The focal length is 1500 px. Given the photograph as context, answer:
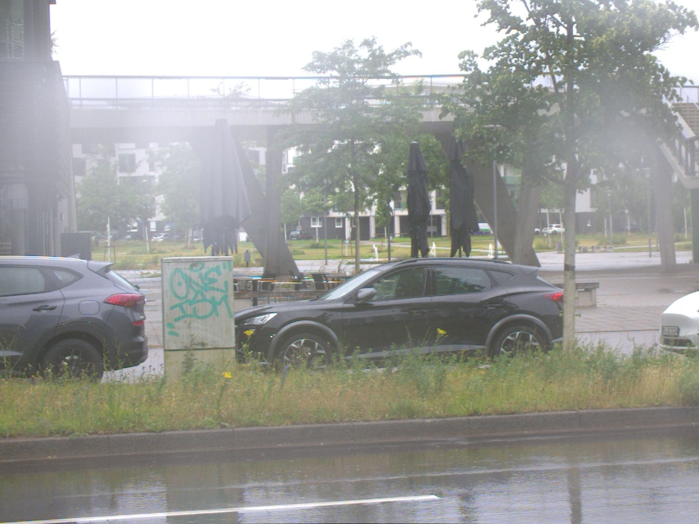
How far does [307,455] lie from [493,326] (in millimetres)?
6481

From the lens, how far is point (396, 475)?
507 inches

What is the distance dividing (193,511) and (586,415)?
4.95 metres

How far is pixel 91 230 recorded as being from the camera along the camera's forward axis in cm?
4214

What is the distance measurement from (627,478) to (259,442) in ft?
11.3

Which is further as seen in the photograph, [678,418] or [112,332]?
[112,332]

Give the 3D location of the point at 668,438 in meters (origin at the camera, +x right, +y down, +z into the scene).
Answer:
(2.78, 1.53, 13.04)

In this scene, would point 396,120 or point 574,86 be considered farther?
point 396,120

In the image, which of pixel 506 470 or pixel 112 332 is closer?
pixel 506 470

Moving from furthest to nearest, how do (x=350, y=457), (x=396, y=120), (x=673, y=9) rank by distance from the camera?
(x=396, y=120), (x=673, y=9), (x=350, y=457)

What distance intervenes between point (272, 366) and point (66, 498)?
3593 mm

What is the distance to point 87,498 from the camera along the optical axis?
12.2 metres

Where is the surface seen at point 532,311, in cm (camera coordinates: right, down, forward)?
(223, 60, 1823)

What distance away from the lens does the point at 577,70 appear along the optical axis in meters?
15.4

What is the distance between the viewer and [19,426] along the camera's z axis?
1224 cm

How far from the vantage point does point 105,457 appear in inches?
466

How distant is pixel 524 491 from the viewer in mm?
13241

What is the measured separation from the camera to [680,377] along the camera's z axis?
1374 cm

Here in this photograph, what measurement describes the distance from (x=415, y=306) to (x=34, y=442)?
708 cm

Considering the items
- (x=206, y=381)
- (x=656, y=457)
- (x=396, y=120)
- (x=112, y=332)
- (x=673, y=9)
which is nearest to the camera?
(x=656, y=457)

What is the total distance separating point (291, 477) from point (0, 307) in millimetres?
5762

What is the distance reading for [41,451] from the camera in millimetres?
11768

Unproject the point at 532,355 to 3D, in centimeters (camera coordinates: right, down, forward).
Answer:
(199, 101, 1631)
